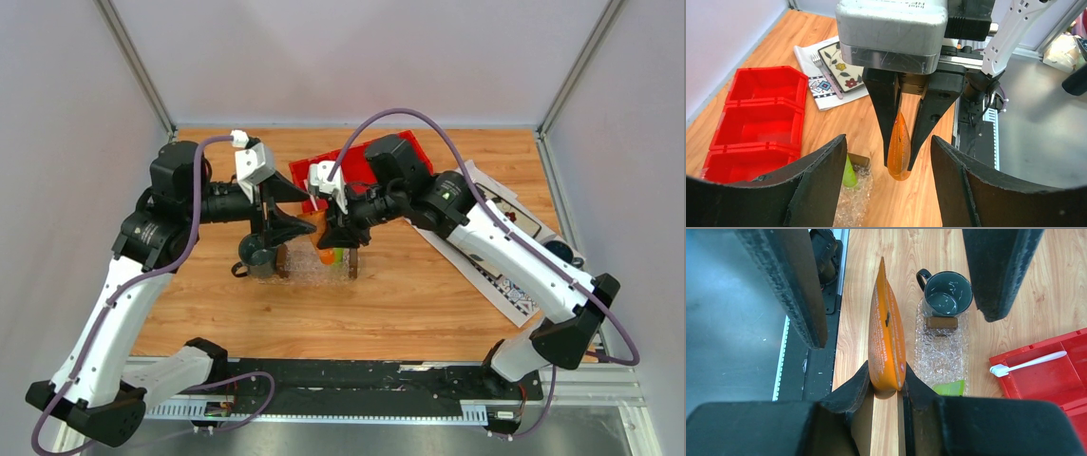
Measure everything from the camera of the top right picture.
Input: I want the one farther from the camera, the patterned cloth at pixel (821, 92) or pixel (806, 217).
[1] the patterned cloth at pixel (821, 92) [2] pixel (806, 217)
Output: 1
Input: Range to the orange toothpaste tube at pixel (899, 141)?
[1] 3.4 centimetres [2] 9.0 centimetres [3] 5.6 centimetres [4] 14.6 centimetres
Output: 4
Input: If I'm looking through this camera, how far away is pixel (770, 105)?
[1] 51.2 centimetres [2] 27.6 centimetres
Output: 1
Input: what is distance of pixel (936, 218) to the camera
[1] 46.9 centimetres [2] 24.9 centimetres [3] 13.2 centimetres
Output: 1
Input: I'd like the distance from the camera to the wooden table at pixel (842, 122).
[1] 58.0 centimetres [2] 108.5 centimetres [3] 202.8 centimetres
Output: 1
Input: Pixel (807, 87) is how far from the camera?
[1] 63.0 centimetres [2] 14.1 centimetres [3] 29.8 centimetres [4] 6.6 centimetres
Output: 1
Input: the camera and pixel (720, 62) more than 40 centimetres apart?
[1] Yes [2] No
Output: 1
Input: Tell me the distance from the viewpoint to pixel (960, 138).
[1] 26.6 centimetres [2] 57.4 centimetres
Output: 2
